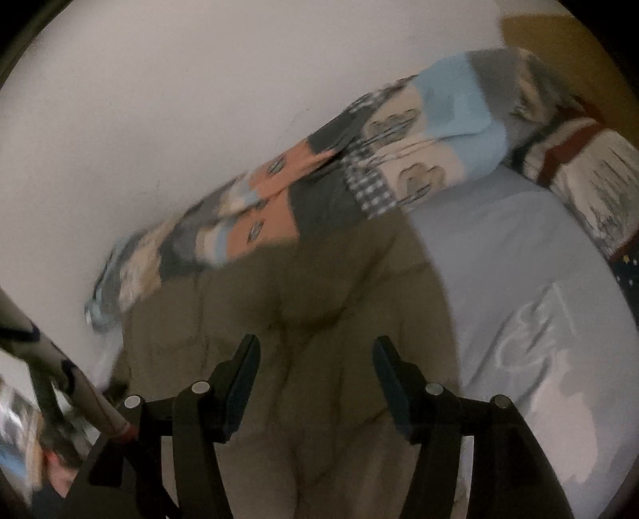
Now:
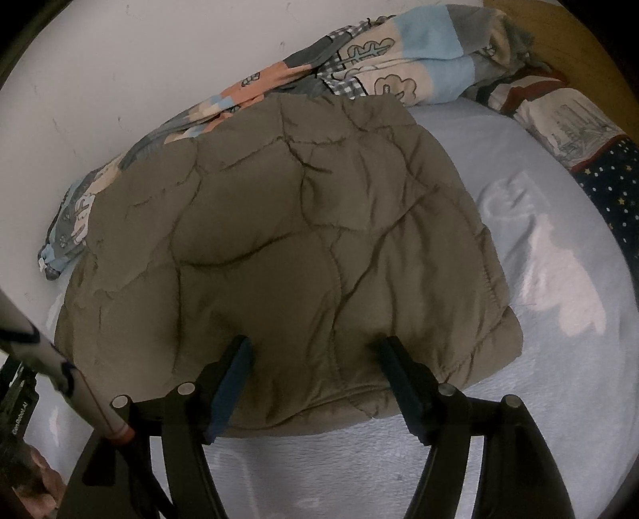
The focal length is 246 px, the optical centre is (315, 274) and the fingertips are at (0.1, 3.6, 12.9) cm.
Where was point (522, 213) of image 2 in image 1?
[538, 357]
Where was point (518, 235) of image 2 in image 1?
[524, 389]
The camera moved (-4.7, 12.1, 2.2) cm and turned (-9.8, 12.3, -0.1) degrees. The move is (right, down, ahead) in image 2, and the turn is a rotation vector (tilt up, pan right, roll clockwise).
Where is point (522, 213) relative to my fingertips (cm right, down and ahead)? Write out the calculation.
Same point in image 1: (538, 357)
Lens distortion: too large to triangulate
Depth by eye ~ 19.7 cm
Right of the camera ~ 23.3 cm
Down from the camera ~ -6.9 cm
Offset = (right, down, depth) - fingertips = (23.3, -6.9, 19.7) - (0.1, 3.6, 12.9) = (23.2, -10.5, 6.8) cm
Between the fingers? no
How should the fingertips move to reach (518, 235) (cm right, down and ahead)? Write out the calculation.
Same point in image 1: (524, 389)
Lens distortion: too large to triangulate
Depth by eye ~ 18.6 cm
Right of the camera ~ 20.9 cm
Down from the camera ~ -4.0 cm
Offset = (right, down, depth) - fingertips = (20.9, -4.0, 18.6) - (0.1, 3.6, 12.9) = (20.8, -7.6, 5.7) cm
Between the fingers? no
